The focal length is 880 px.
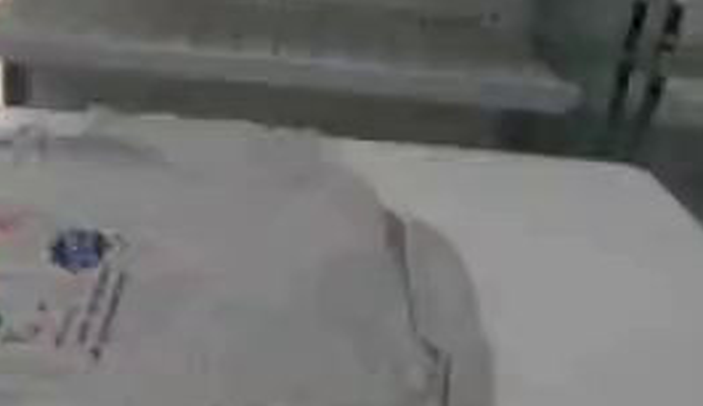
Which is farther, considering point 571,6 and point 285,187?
point 571,6

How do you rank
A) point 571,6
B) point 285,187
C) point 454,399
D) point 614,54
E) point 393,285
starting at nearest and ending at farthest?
point 454,399 → point 393,285 → point 285,187 → point 614,54 → point 571,6

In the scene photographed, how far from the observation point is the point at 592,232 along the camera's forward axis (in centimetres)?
62.3

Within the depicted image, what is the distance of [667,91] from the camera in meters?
1.251

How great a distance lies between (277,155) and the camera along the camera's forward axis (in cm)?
67.9

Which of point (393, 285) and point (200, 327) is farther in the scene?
point (393, 285)

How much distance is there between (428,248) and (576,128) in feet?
2.752

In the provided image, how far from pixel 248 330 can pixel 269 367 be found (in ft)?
0.113

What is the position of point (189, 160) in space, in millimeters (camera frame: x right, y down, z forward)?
(-122, -31, 651)

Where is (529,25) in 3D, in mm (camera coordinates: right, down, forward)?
(294, -297, 1578)

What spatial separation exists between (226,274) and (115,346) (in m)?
0.097

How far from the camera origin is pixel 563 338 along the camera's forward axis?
18.67 inches

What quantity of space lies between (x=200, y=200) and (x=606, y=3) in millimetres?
849

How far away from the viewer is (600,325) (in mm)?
496

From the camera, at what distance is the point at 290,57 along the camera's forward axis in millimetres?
1267

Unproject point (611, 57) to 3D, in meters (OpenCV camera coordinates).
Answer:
(0.332, -0.186, 1.219)

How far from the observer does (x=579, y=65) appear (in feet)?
4.423

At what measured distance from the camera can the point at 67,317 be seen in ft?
1.379

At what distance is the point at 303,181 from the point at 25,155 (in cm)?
20.3

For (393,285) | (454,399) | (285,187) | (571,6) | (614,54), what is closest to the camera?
(454,399)

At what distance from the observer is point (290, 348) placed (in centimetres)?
42.1

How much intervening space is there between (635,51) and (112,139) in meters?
0.734

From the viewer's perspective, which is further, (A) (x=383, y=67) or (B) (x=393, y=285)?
(A) (x=383, y=67)
